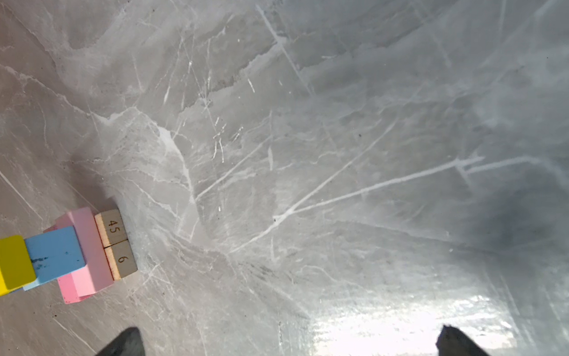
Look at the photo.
Given 70 millimeters, is pixel (x=415, y=244) nearer the camera than that? Answer yes or no.
No
Let me check the distance from pixel (x=415, y=244) to pixel (x=432, y=217).
About 13 millimeters, straight-line.
At what distance from the camera does pixel (x=184, y=344) appear?
227 millimeters, roughly.
closer one? pixel (x=475, y=228) / pixel (x=53, y=270)
Looks like pixel (x=475, y=228).
Between pixel (x=181, y=135) and pixel (x=345, y=110), what's closest to the camera?
Pixel (x=345, y=110) is nearer.
Does pixel (x=432, y=217) fall at a range of less than 90 millimeters from the camera? Answer yes or no.
No
